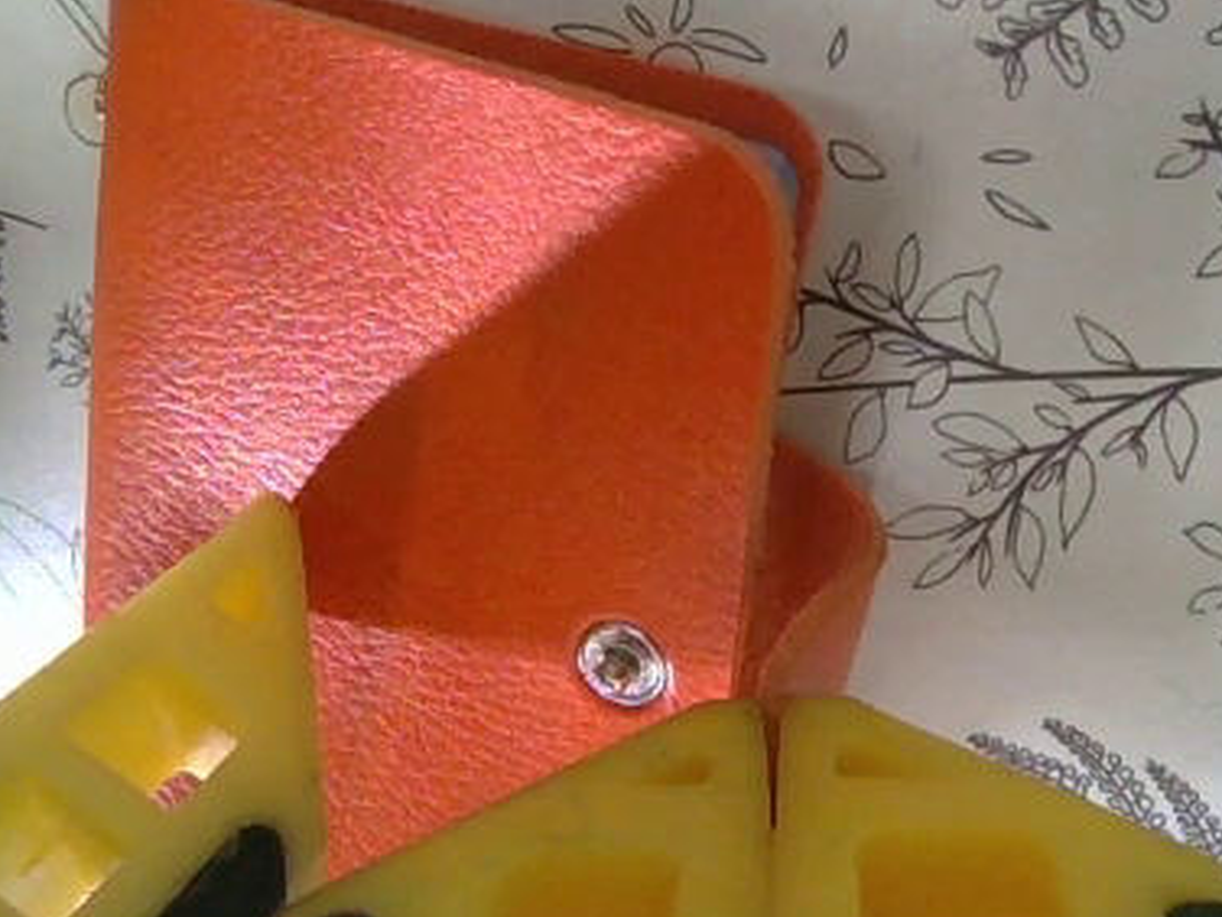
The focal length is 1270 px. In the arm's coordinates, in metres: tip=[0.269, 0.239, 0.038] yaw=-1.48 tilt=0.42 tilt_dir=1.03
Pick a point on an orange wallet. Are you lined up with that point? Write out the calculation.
Orange wallet: pixel (443, 281)
Spot straight below the gripper: (845, 643)
Gap right in the image ≈ -0.031 m
Gap up in the image ≈ 0.033 m
Image right, in the arm's axes = (cos(yaw), sin(yaw)) = (cos(-1.48), sin(-1.48)) = (0.091, -0.996)
Image up, in the arm's axes = (-sin(yaw), cos(yaw)) = (0.996, 0.091)
Move = gap right * image right + gap up * image up = -0.031 * (0.091, -0.996) + 0.033 * (0.996, 0.091) = (0.030, 0.034) m
Target = tip + move = (0.269, 0.239) + (0.030, 0.034) = (0.299, 0.273) m
Distance to move = sqrt(0.030^2 + 0.034^2) = 0.045 m
Lined up (within 0.02 m)? 0.045 >= 0.02, so no
